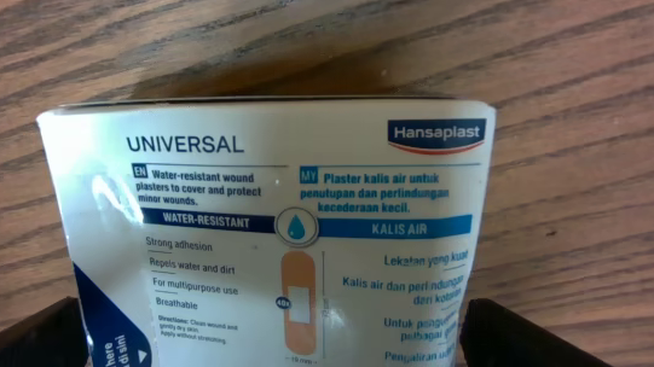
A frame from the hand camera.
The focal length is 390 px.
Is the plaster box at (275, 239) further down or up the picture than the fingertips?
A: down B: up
B: up
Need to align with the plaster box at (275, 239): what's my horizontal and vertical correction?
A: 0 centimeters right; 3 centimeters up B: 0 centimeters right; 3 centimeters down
A: 0 centimeters right; 3 centimeters up
